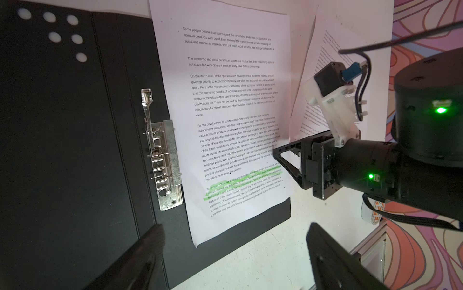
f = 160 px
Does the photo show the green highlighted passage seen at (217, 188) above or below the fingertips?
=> Above.
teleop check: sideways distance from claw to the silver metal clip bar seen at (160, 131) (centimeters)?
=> 8.1 centimeters to the left.
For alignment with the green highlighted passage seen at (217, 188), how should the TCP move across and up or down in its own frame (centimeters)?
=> 1.9 centimeters to the left and 7.4 centimeters down.
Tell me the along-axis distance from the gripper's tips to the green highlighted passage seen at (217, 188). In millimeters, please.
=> 122 millimeters.
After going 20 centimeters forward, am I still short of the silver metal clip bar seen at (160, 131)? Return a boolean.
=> False
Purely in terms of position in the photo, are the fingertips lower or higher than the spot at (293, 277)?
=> Higher.
